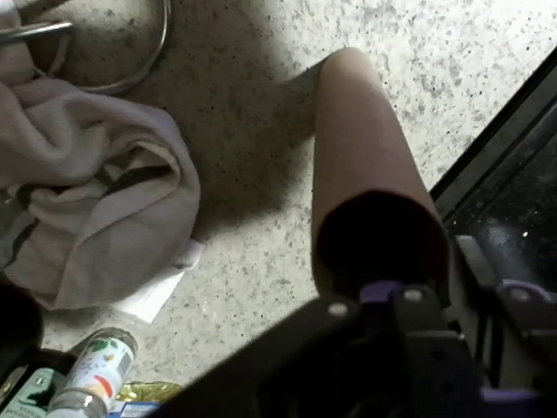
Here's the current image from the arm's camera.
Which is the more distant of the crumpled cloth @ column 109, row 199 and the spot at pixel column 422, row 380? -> crumpled cloth @ column 109, row 199
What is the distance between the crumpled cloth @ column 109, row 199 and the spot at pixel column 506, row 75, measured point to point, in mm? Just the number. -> 315
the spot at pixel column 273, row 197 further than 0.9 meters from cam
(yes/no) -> No.
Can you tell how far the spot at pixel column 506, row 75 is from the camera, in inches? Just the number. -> 15.6
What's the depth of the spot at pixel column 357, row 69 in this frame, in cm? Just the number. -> 32.9
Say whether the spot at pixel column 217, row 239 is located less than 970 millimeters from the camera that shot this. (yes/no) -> Yes.
